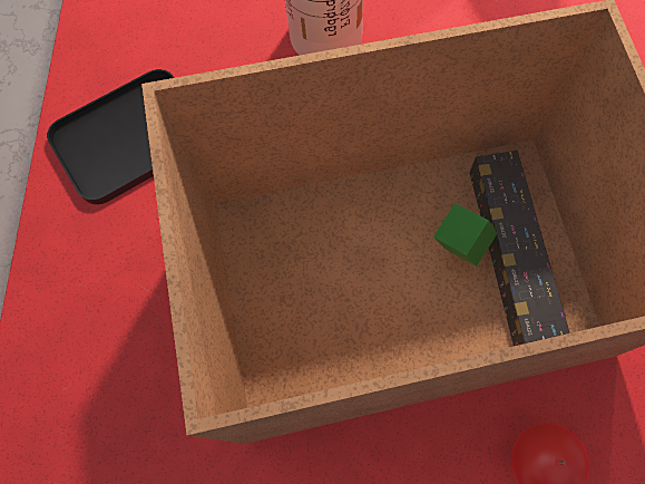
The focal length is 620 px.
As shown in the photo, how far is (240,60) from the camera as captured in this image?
74.2cm

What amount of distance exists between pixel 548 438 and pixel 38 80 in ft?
4.707

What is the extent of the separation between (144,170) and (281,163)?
0.172 metres

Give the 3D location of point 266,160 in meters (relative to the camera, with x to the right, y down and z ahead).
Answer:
(-0.054, -0.080, 0.609)

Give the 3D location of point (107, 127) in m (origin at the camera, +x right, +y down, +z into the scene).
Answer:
(-0.242, -0.129, 0.715)

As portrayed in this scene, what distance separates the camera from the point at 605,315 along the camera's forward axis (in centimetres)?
59.6

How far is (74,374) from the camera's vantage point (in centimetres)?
62.7

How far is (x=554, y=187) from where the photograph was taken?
656 millimetres

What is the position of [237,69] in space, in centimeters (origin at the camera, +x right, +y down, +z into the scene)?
(-6.4, -13.2, 47.7)

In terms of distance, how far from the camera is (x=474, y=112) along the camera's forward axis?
1.967 ft

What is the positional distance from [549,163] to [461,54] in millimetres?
212

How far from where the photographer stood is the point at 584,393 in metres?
0.595

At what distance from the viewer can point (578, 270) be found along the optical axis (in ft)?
2.079

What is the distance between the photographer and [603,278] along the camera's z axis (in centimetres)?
58.5

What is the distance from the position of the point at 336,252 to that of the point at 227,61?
0.274 metres

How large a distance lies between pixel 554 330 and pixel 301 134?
0.994 feet

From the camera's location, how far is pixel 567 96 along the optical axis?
0.582m
